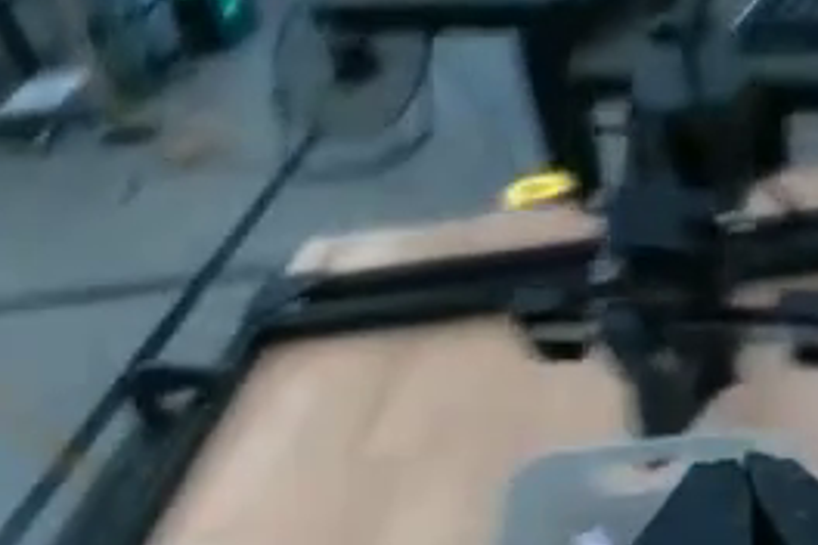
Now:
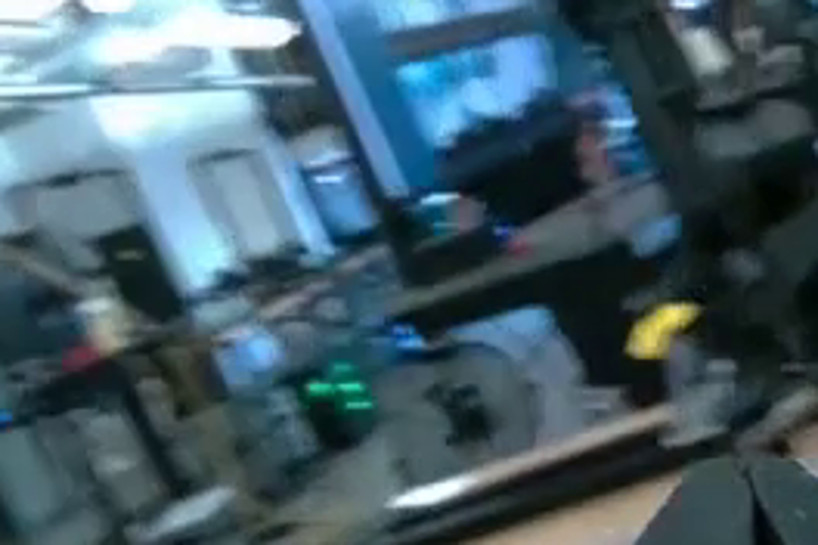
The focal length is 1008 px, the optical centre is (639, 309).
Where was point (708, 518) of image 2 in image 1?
on the gripper
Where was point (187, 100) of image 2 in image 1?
out of view
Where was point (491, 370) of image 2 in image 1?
hidden
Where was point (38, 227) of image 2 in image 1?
out of view
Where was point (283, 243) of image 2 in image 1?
out of view
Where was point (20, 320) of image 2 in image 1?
out of view
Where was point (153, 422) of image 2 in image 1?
out of view
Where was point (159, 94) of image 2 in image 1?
out of view
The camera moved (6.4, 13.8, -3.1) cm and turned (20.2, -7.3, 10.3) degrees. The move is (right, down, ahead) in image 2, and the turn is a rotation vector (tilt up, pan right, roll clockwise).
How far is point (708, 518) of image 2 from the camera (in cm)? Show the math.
Match in image 1: it moves with the camera, so can't triangulate
Depth by eye ~ 8.7 cm
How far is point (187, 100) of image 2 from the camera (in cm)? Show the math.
Match in image 1: out of view, so can't triangulate
Depth by eye ~ 545.0 cm
